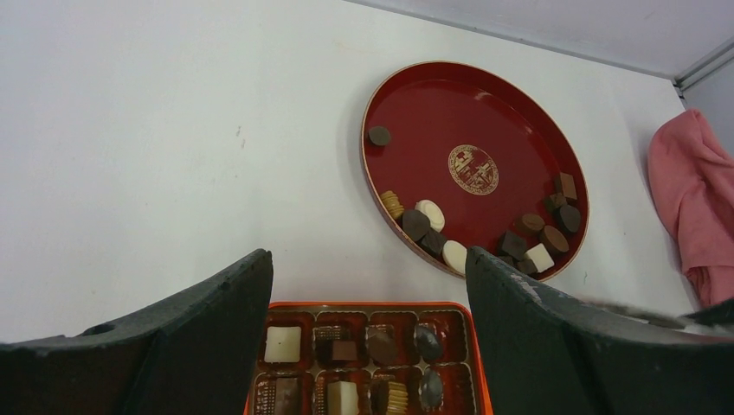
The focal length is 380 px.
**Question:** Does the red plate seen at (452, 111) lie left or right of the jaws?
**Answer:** right

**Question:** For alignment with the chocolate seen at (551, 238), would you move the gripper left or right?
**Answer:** It's right for the chocolate seen at (551, 238).

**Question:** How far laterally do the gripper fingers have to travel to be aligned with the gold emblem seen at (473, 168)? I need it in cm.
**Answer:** Around 12.7 centimetres right.

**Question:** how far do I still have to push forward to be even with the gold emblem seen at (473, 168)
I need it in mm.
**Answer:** Still 248 millimetres.

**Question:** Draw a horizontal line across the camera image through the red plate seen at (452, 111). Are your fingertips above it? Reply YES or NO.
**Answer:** NO.

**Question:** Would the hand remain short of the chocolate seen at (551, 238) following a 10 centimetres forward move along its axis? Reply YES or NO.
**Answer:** YES

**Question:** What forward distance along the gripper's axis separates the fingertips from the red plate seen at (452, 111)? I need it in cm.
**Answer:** 32.6 centimetres along the approach axis.

